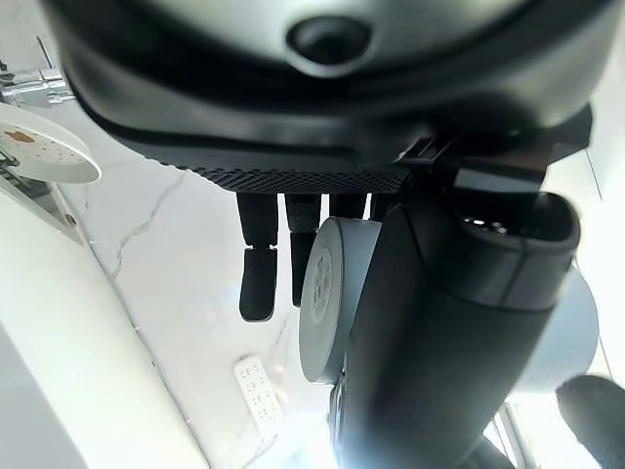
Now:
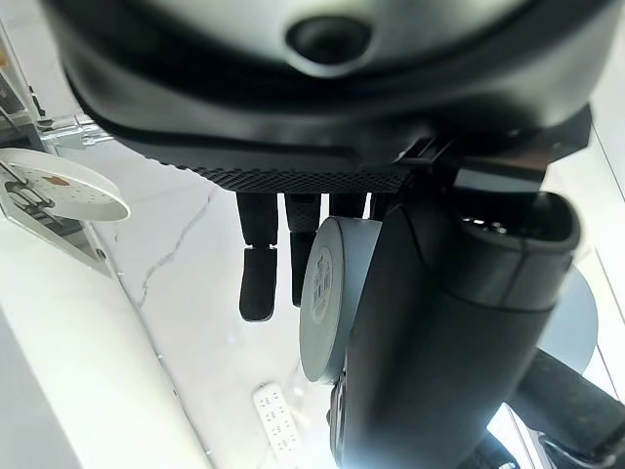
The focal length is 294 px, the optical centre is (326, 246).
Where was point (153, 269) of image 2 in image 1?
[128, 239]
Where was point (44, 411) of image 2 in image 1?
[11, 365]
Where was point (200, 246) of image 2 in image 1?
[178, 217]
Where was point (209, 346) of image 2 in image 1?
[188, 318]
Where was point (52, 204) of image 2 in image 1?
[16, 163]
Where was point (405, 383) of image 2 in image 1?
on the gripper
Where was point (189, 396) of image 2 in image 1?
[168, 368]
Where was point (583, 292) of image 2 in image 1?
hidden
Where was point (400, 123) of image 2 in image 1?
on the gripper
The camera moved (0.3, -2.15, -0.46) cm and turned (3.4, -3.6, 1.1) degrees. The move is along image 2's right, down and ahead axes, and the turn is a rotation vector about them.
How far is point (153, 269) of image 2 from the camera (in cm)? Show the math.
Match in image 1: (128, 239)
Lens distortion: small
Without the rotation = (128, 239) rotated by (-3.4, 3.6, -1.1) degrees = (154, 260)
Parallax in y = 260 − 269 = -9 px, too small to triangulate
Depth by eye ≈ 68.1 cm
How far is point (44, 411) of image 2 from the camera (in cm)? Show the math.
Match in image 1: (11, 365)
Lens distortion: too large to triangulate
Depth by eye ≈ 19.8 cm
